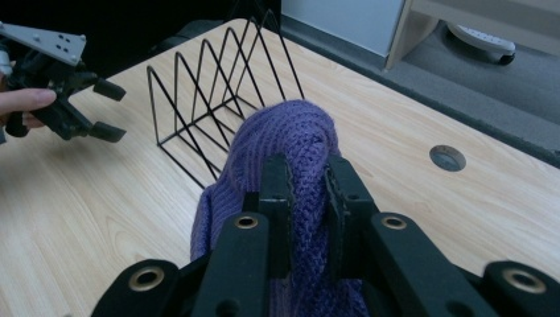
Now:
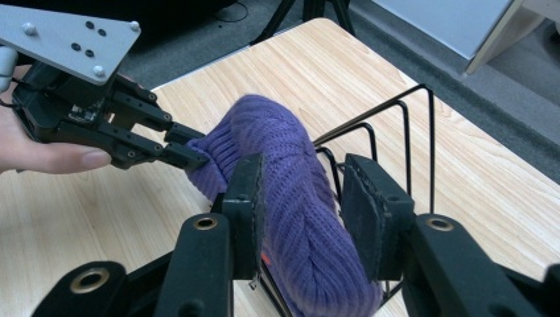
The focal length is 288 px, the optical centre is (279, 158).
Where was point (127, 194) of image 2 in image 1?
[89, 149]
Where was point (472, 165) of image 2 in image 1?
[352, 95]
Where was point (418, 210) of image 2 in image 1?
hidden
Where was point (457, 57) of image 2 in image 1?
[376, 57]
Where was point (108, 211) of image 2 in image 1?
[75, 161]
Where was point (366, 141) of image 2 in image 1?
[275, 91]
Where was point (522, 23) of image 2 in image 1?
[419, 24]
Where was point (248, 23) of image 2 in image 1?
hidden
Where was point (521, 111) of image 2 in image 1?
[433, 92]
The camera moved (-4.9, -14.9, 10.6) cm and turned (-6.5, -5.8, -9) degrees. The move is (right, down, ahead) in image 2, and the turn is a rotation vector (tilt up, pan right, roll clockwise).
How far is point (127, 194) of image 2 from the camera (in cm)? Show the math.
In image 1: (89, 149)
Lens distortion: small
Without the rotation = (89, 149) rotated by (6.5, 5.8, 9) degrees = (132, 91)
Disparity in y = 91 - 194 = -103 px
Pixels from centre = 91 - 158 = -67 px
Depth = (focal length * move down - pixels from centre * move ahead) / disparity = (288 * (-14.9) - (-67) * 10.6) / (-103) = (-4291.2 - (-710.2)) / (-103) = -3581 / (-103) = 34.8 cm
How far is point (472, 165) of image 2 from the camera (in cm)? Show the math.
In image 1: (352, 95)
Lens distortion: small
Without the rotation = (352, 95) rotated by (6.5, 5.8, 9) degrees = (399, 73)
Disparity in y = 73 - 165 = -92 px
Pixels from centre = 73 - 158 = -85 px
Depth = (focal length * move down - pixels from centre * move ahead) / disparity = (288 * (-14.9) - (-85) * 10.6) / (-92) = (-4291.2 - (-901)) / (-92) = -3390.2 / (-92) = 36.9 cm
